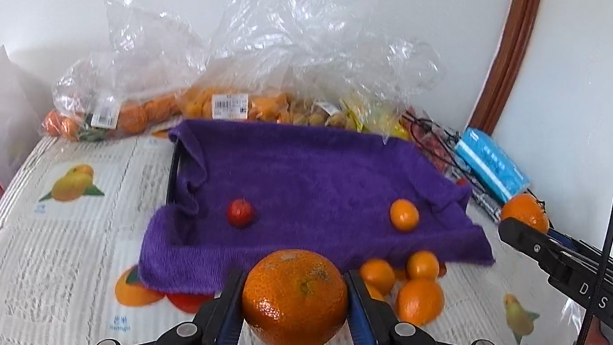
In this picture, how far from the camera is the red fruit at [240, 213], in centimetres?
About 24.1 cm
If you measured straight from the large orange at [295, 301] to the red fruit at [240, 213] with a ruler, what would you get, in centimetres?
About 16.0 cm
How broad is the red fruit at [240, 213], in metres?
About 0.025 m
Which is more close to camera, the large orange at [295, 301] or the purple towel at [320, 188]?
The large orange
